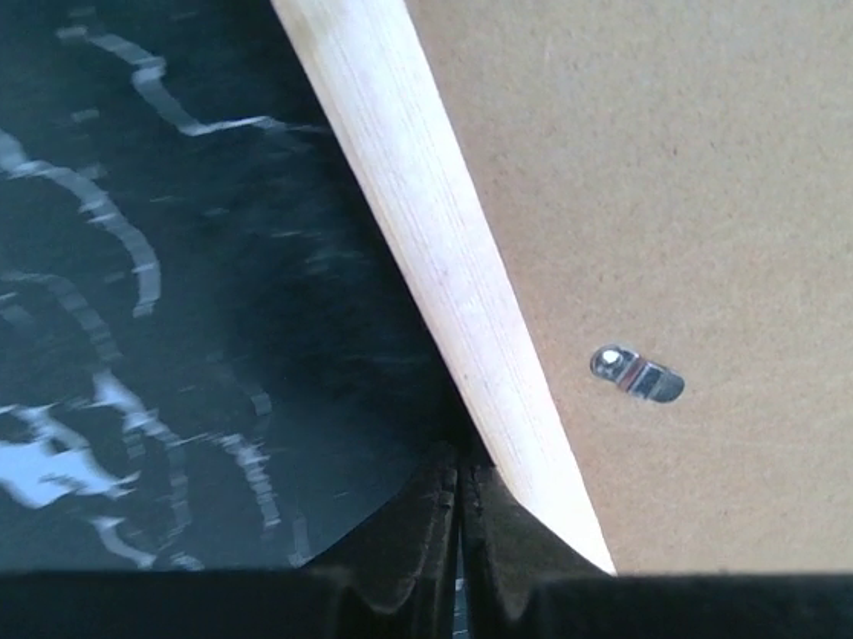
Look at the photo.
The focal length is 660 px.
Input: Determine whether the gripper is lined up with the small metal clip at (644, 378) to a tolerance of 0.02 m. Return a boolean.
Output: False
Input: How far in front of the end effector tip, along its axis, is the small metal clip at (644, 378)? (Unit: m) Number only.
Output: 0.008
